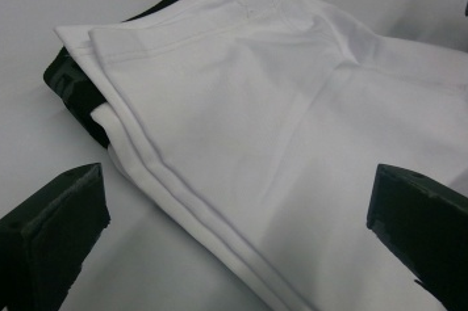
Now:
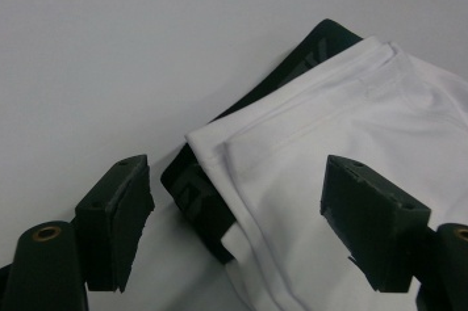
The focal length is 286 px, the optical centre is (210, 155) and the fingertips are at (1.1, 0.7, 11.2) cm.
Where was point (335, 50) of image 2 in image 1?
out of view
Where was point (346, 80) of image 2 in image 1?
[227, 3]
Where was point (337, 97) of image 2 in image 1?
[219, 18]
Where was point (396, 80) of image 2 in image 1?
[275, 5]
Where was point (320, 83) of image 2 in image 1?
[201, 4]
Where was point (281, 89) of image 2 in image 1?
[165, 9]
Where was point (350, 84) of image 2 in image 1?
[230, 6]
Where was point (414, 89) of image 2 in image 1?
[294, 14]
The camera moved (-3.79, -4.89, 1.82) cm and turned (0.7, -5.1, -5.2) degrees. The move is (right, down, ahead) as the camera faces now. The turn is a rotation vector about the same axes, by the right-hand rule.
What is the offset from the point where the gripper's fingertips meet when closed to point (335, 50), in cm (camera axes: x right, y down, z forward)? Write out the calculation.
Same point in image 1: out of view, so can't triangulate
Depth ~ 17.0 cm
Right of the camera = (x - centre x) * depth / focal length = (335 - 210) * 17.0 / 286 = 7.4 cm
Down from the camera = (y - centre y) * depth / focal length = (50 - 155) * 17.0 / 286 = -6.2 cm
Offset = (right, down, depth) - fingertips = (7.4, -6.2, 17.0) - (1.1, 0.7, 11.2) = (6.3, -6.9, 5.8) cm
Between the fingers? no
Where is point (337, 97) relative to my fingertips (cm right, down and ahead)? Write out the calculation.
Same point in image 1: (219, 18)
Lens distortion: small
Corrected for the turn = (219, 18) rotated by (-0.7, 5.1, 5.2) degrees = (257, 24)
Parallax in x = 257 - 337 = -80 px
Pixels from centre = 257 - 210 = 47 px
Depth = (focal length * move right - pixels from centre * move ahead) / parallax = (286 * (-3.79) - 47 * 1.82) / (-80) = (-1083.94 - 85.54) / (-80) = -1169.48 / (-80) = 14.6 cm
Right of the camera = (x - centre x) * depth / focal length = (337 - 210) * 14.6 / 286 = 6.5 cm
Down from the camera = (y - centre y) * depth / focal length = (97 - 155) * 14.6 / 286 = -3.0 cm
Offset = (right, down, depth) - fingertips = (6.5, -3.0, 14.6) - (1.1, 0.7, 11.2) = (5.4, -3.7, 3.4) cm
Between the fingers? no
